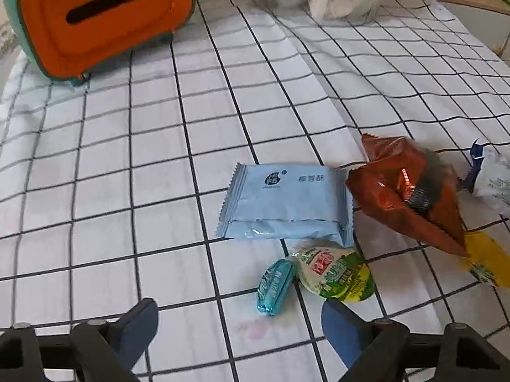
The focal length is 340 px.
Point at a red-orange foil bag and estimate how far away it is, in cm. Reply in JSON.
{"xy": [404, 187], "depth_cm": 17.1}
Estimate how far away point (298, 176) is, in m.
0.222
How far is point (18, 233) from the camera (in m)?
0.224
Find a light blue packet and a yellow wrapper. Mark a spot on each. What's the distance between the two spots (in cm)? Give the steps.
Light blue packet: at (293, 201), depth ≈ 21.3 cm
Yellow wrapper: at (488, 263), depth ≈ 16.8 cm
Gap across the image ≈ 12.5 cm
Depth gap = 21.3 - 16.8 = 4.5 cm
Straight-line distance = √(gap across the image² + depth gap²) = √(12.5² + 4.5²) = 13.3 cm
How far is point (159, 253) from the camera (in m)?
0.215
